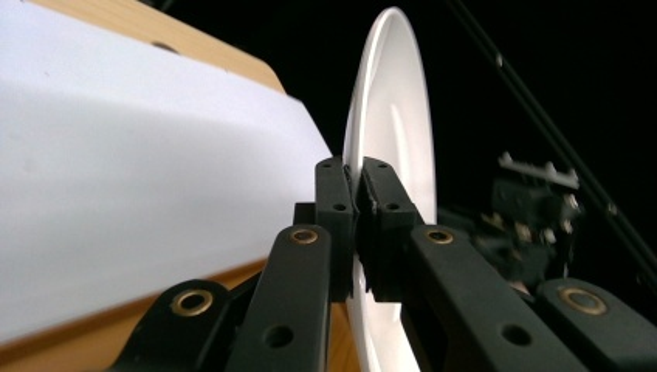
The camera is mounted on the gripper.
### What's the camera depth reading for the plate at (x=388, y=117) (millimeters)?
214 mm

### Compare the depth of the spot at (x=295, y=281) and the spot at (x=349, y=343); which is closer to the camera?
the spot at (x=295, y=281)

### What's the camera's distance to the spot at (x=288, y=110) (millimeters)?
519 mm

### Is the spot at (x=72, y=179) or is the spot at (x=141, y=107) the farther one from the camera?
the spot at (x=141, y=107)

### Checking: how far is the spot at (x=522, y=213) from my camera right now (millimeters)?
275 mm

